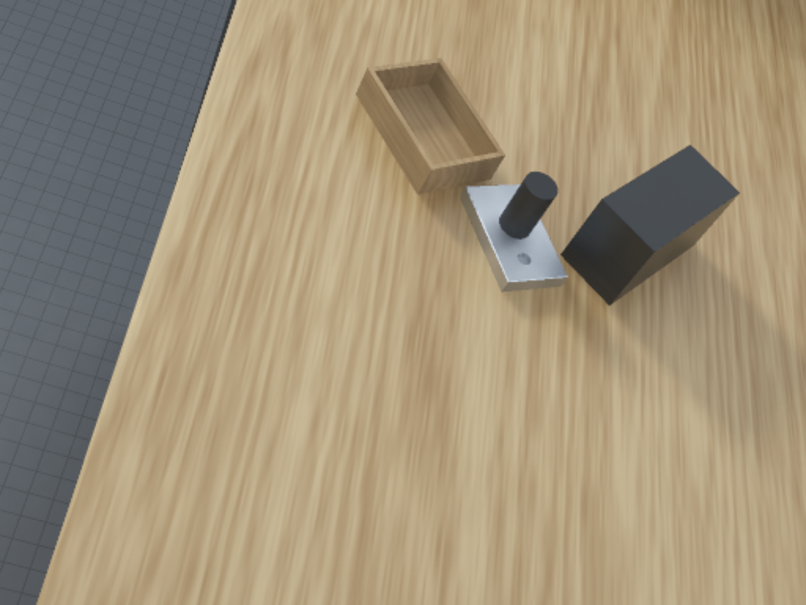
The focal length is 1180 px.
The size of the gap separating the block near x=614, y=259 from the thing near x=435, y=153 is 6.2 cm.
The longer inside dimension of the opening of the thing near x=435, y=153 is 7.2 cm.
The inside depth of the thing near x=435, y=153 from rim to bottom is 1.9 cm.
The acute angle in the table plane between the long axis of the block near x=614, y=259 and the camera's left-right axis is 44 deg.
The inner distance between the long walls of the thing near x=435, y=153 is 4.7 cm.
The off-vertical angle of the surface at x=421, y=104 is 90 deg.
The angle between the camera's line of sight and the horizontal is 49 deg.
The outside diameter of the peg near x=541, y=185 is 2.0 cm.
